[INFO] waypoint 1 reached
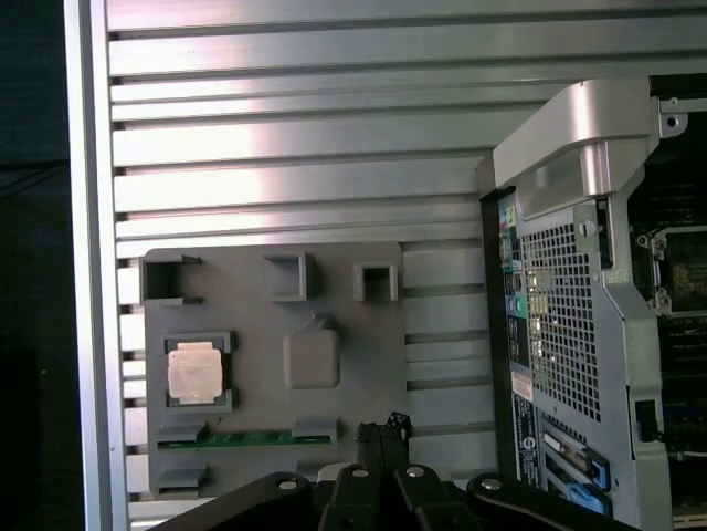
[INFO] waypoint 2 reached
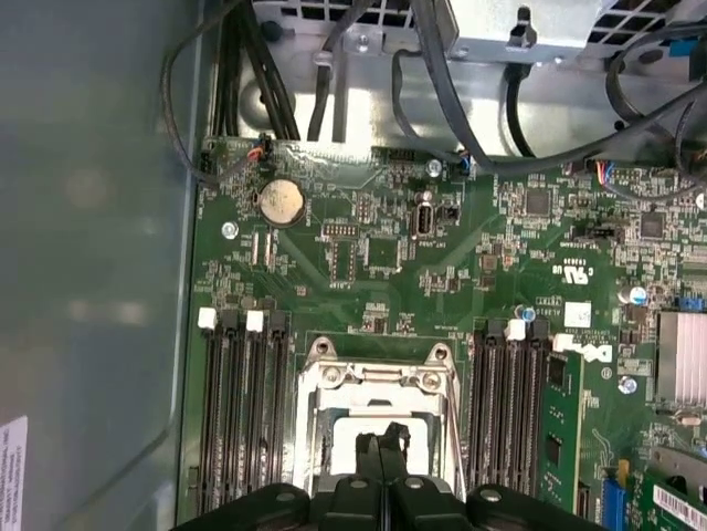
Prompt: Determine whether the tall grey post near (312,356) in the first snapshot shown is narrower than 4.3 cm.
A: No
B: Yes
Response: B

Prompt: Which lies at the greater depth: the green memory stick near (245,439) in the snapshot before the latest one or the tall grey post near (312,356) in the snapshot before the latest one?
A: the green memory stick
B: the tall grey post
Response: A

